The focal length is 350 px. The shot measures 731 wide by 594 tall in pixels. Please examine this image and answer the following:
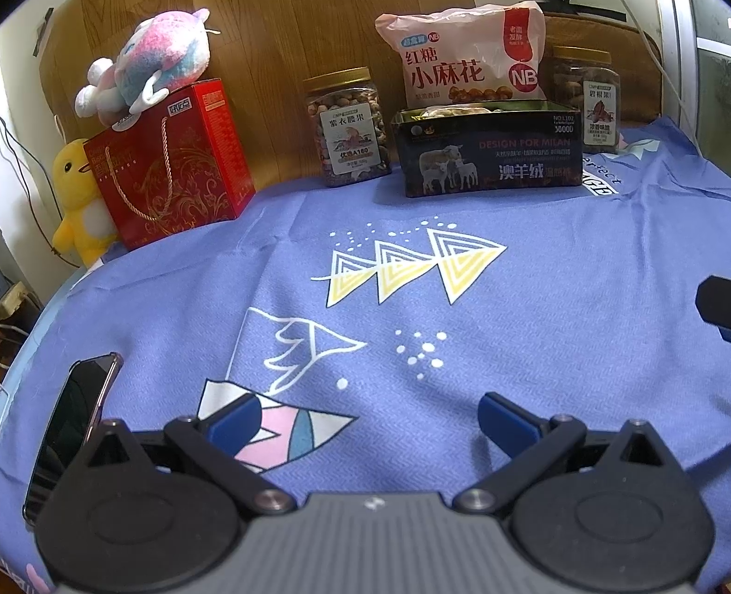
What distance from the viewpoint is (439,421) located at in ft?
0.506

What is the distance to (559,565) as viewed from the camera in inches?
1.38

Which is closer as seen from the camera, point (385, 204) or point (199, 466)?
point (199, 466)

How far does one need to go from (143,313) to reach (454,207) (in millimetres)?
318

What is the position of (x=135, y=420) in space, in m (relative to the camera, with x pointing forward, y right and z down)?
(0.183, -0.154, 0.079)

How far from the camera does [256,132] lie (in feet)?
1.603

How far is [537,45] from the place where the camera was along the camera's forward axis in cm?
34.9

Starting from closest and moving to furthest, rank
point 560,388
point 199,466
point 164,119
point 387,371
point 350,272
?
point 199,466, point 560,388, point 387,371, point 350,272, point 164,119

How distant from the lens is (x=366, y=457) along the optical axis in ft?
0.482

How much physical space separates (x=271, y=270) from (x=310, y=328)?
8.6 centimetres

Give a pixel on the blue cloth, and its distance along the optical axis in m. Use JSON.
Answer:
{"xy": [552, 297], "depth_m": 0.199}

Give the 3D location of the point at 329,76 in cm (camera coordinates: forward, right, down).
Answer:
(37.3, -4.7, -28.1)

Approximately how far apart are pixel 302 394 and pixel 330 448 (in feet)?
0.124

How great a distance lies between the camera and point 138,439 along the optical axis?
0.251 feet

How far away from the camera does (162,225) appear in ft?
1.424

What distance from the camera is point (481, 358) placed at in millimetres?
178

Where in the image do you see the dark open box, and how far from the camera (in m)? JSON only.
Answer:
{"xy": [488, 151], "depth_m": 0.319}

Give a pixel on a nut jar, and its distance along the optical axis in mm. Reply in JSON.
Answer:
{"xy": [348, 125], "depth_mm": 404}

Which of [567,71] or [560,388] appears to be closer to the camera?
[560,388]

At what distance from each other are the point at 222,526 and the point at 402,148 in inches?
13.89
